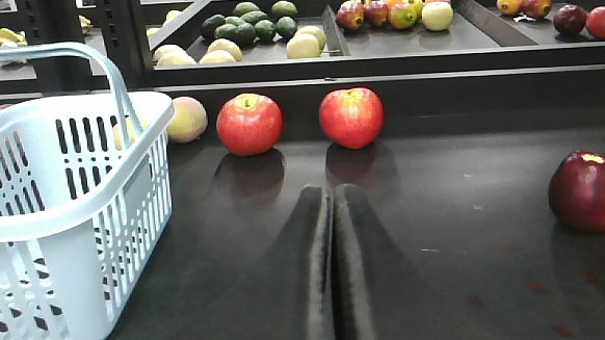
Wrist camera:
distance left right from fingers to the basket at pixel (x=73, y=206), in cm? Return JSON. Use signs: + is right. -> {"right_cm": -18.7}
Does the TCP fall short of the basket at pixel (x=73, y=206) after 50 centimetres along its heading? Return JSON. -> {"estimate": false}
